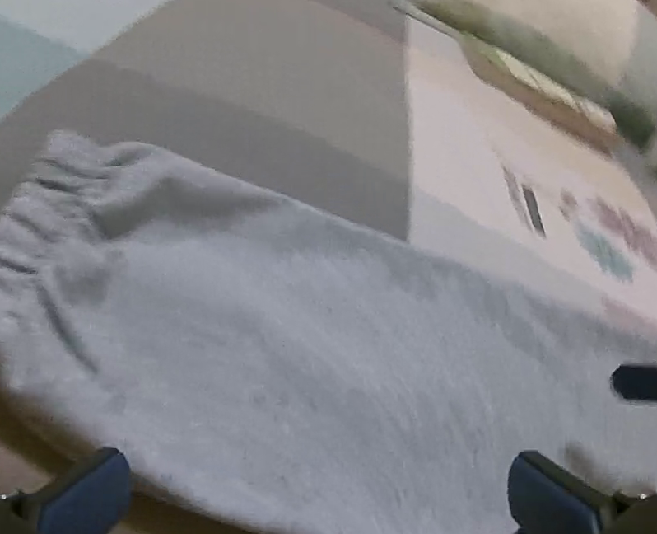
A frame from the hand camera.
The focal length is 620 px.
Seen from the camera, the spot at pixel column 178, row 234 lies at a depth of 27.0 centimeters.
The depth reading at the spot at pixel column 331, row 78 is 52.1 centimeters.
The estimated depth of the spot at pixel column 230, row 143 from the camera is 36.8 centimeters.
